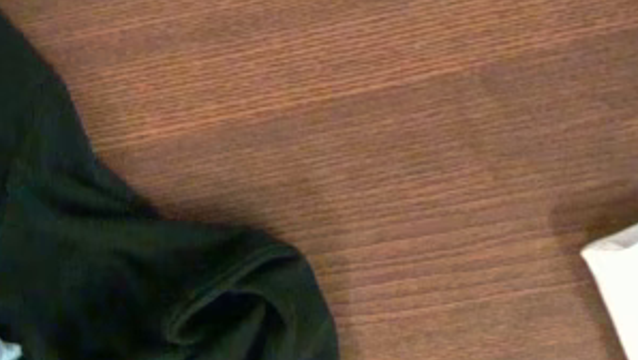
> What's the distance from my viewpoint to the point at 324,271?
[1] 23.8 in
[2] 12.4 in
[3] 6.4 in
[2] 12.4 in
> What depth does the camera see the point at 427,313 at?
[1] 2.8 in
[2] 25.0 in
[3] 12.1 in
[4] 5.9 in
[3] 12.1 in
> Please tell me the depth of the point at 157,191 as seen from the camera.
[1] 12.9 in
[2] 115.1 in
[3] 26.7 in
[4] 55.4 in
[1] 12.9 in
